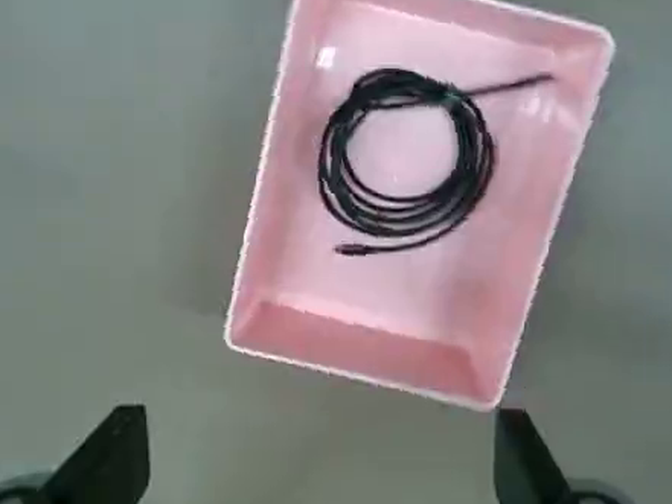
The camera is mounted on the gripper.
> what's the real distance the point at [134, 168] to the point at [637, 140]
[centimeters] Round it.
49 cm
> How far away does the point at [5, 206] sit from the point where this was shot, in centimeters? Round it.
60 cm
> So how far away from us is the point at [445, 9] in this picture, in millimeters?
484 mm
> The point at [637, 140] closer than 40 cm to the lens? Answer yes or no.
no
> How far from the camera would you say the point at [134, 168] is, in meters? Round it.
0.58 m
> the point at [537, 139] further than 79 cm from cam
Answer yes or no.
no
